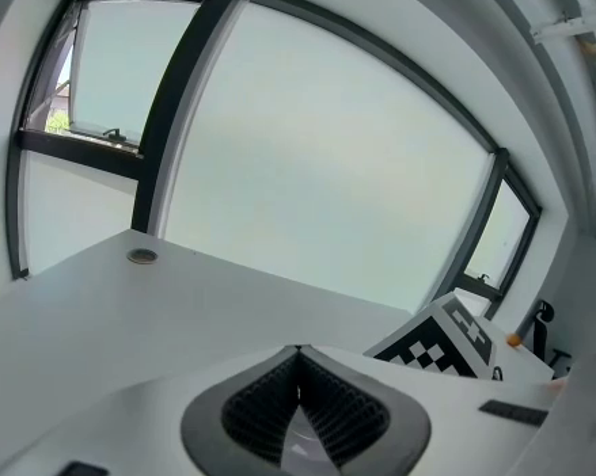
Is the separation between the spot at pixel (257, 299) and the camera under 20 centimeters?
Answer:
No
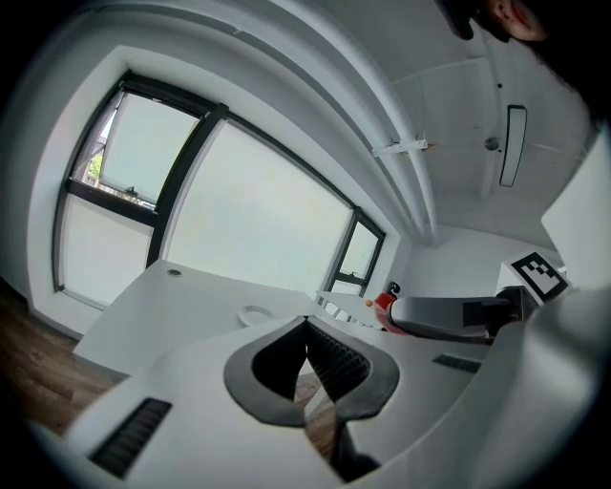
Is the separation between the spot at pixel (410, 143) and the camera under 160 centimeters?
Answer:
Yes
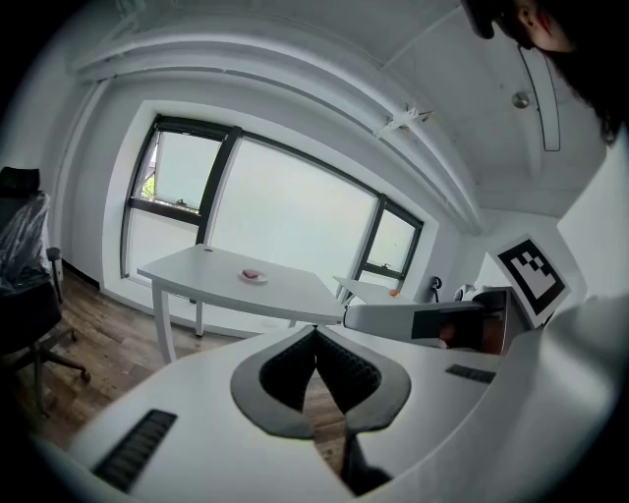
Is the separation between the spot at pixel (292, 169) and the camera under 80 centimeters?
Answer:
No
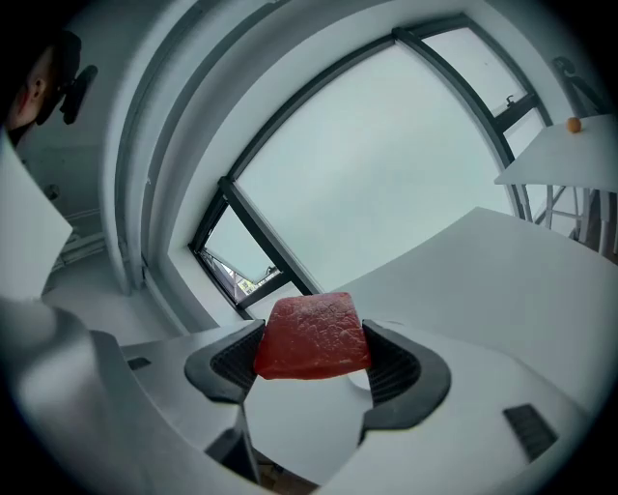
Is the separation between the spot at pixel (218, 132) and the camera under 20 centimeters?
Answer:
No
